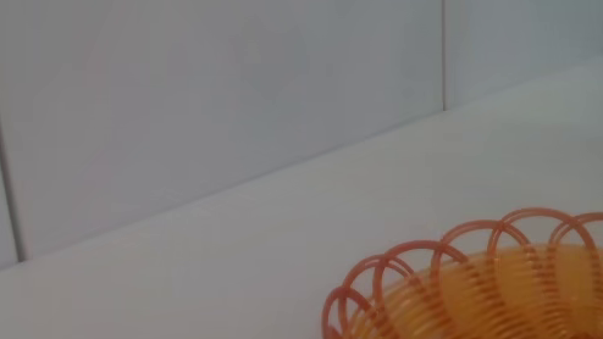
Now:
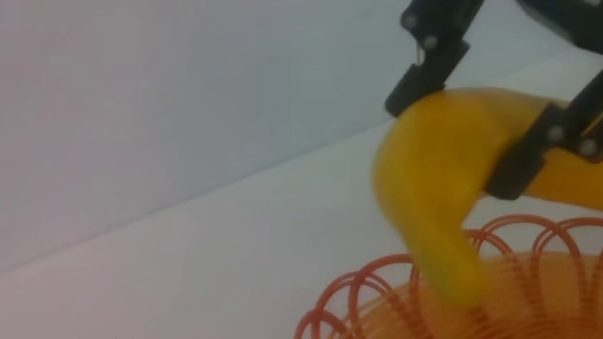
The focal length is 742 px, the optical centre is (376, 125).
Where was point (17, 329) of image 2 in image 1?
[59, 300]
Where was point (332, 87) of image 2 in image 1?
[356, 82]
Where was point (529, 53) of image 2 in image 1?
[548, 55]
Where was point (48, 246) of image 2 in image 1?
[86, 225]
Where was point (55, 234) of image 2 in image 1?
[93, 214]
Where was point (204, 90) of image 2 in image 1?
[235, 82]
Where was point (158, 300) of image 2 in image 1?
[189, 276]
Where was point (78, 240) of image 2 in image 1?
[114, 221]
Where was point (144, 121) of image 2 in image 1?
[178, 109]
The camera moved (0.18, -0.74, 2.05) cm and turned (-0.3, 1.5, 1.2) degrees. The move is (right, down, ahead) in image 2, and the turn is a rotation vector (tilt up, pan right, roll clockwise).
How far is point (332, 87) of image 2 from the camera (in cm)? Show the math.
Same point in image 1: (356, 82)
Lens distortion: small
With the camera's turn undone = (356, 82) rotated by (0.3, -1.5, -1.2) degrees = (336, 79)
Disparity in y = 79 - 87 = -8 px, too small to triangulate
Depth: about 57.4 cm
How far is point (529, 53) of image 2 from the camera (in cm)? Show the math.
Same point in image 1: (548, 55)
Lens distortion: small
With the camera's turn undone = (548, 55) rotated by (0.3, -1.5, -1.2) degrees = (526, 48)
Disparity in y = 48 - 53 = -5 px, too small to triangulate
Depth: about 79.2 cm
